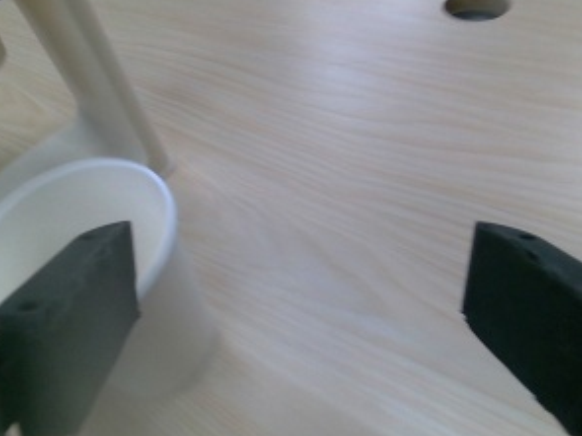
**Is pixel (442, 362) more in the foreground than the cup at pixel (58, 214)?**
nope

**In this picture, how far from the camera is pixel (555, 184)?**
24.3 centimetres

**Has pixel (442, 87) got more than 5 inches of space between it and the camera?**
yep

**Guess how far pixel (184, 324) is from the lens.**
17.6 centimetres

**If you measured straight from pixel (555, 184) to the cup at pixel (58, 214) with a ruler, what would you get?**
25.0 centimetres

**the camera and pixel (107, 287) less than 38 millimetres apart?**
nope

